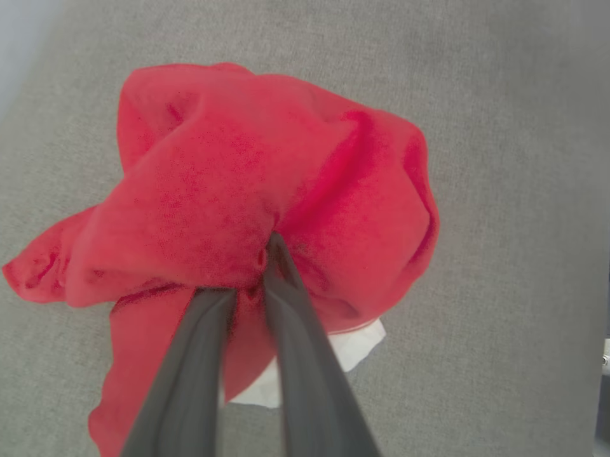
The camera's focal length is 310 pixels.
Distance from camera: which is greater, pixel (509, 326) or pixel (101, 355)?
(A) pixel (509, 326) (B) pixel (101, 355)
A
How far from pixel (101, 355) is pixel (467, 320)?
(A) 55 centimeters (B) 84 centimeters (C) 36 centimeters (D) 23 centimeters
D
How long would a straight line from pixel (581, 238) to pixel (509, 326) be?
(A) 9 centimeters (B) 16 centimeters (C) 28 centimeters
A
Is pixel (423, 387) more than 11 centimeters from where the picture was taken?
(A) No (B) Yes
B
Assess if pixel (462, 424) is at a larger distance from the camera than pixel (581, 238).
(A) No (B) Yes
A
